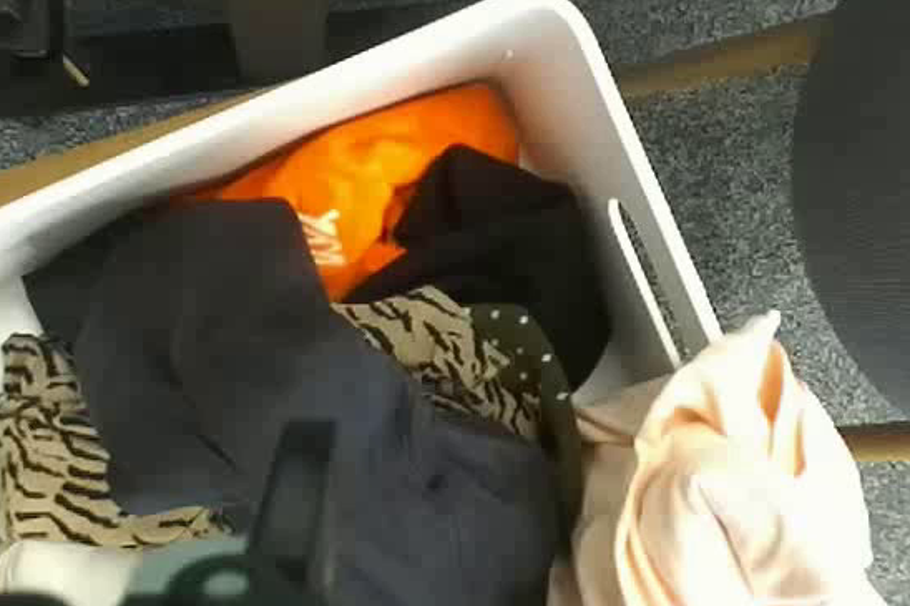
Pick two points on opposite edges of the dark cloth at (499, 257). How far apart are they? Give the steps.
True span: about 10.6 cm
Edge pixels: (399, 221), (602, 295)
Span in the image = sqrt((602 - 399)^2 + (295 - 221)^2) = 216 px
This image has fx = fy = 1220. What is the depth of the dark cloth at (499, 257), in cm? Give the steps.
Depth = focal length * true span / span in the image = 1220 * 10.6 / 216 = 59.9 cm
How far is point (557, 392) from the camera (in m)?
0.57
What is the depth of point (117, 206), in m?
0.55
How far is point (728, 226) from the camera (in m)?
1.30
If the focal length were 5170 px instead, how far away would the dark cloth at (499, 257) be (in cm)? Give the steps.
Depth = focal length * true span / span in the image = 5170 * 10.6 / 216 = 253.7 cm
